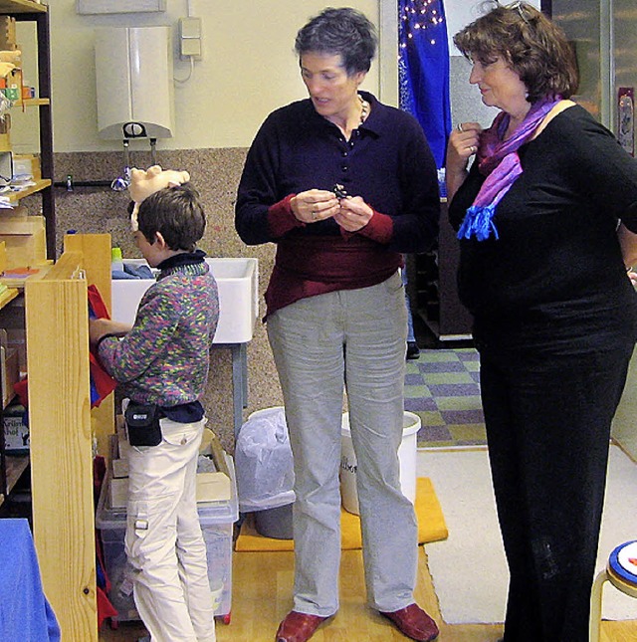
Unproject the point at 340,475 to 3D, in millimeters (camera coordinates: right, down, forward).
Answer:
(72, 497, 3301)

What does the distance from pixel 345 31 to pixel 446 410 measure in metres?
2.54

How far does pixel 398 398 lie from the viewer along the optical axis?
2479 millimetres

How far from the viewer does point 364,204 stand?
2.24 meters

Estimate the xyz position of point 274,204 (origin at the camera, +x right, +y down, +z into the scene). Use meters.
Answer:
(-0.10, -0.27, 2.34)

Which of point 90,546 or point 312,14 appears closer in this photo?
point 90,546

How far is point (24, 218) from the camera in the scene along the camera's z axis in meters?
2.64

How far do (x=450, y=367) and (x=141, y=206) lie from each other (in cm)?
322

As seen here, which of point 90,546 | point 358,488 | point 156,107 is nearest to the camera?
point 90,546

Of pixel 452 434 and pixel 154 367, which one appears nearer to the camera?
pixel 154 367

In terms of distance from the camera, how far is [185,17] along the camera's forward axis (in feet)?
10.8

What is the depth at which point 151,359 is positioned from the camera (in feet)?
7.19

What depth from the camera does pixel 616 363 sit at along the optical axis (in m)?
2.07

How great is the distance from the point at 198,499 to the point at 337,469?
14.5 inches

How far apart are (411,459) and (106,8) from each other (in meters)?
1.72

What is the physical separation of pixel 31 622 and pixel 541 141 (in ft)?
4.17

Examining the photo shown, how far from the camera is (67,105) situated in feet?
10.9

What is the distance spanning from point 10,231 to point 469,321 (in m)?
3.47

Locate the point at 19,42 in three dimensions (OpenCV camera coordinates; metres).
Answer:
(-0.96, -0.89, 3.28)

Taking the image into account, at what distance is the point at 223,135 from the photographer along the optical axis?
3.36 meters

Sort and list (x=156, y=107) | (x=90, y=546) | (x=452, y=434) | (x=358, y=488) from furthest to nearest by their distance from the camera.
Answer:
(x=452, y=434)
(x=156, y=107)
(x=358, y=488)
(x=90, y=546)

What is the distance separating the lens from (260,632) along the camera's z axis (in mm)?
2602

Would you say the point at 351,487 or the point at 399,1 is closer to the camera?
the point at 351,487
